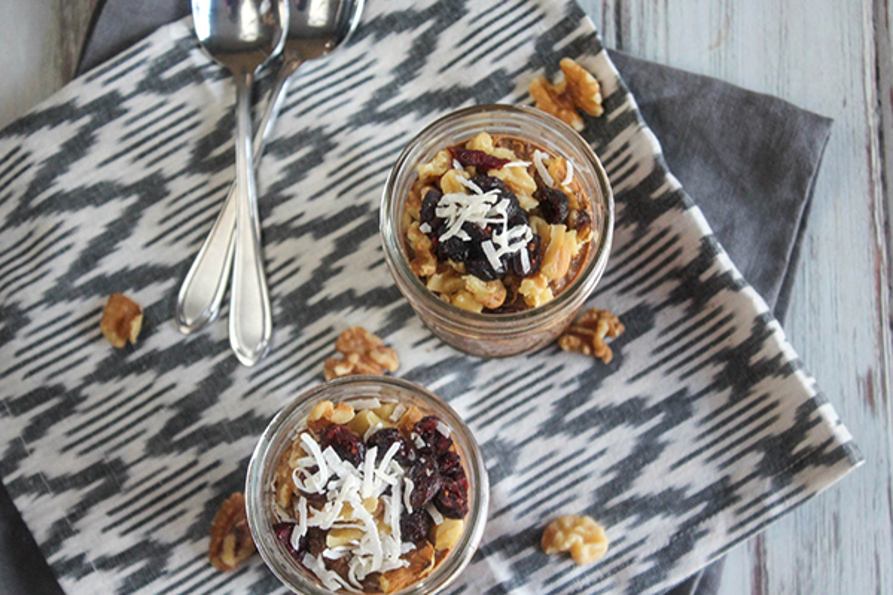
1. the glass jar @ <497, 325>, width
about 3.1 in
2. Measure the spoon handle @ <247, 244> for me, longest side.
about 4.2 in
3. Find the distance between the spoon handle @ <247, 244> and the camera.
about 18.7 in
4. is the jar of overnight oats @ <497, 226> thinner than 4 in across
yep
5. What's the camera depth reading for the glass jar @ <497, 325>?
about 16.3 in
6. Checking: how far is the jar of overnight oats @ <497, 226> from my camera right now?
about 16.0 in
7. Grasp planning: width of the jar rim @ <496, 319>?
about 3.0 in
